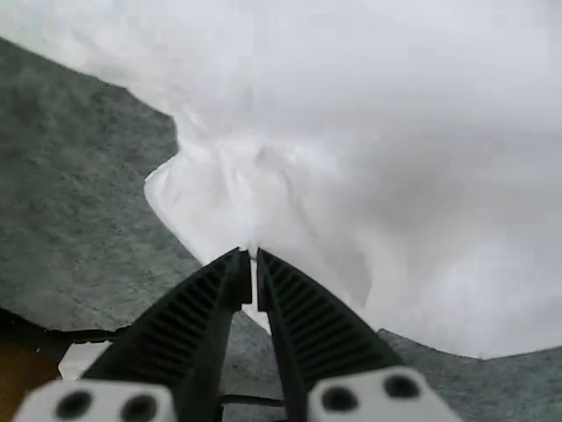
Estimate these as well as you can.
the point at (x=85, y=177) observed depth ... 16 cm.
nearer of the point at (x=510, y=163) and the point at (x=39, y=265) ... The point at (x=510, y=163).
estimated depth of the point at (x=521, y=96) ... 11 cm.
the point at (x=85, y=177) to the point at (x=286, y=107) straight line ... 9 cm.
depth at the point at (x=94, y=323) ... 24 cm.
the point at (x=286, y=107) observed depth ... 12 cm.
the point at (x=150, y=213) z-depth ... 17 cm.
